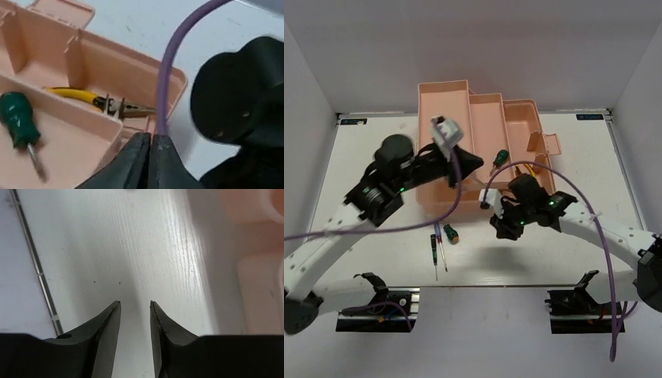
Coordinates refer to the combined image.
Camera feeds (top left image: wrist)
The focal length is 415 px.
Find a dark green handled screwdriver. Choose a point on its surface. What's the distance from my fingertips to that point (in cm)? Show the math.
Where the fingertips would meet: pixel (150, 144), depth ~ 14.9 cm
Dark green handled screwdriver: pixel (18, 119), depth ~ 39.0 cm
Forward = object depth - fingertip depth = 39.0 - 14.9 = 24.1 cm
Right of the fingertips ~ -13.4 cm
Down from the fingertips ~ 0.4 cm
Total distance = sqrt(forward**2 + right**2 + down**2) = sqrt(24.1**2 + (-13.4)**2 + 0.4**2) = 27.6 cm
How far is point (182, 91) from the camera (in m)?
0.493
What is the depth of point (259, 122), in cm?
23.7
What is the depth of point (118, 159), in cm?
11.5
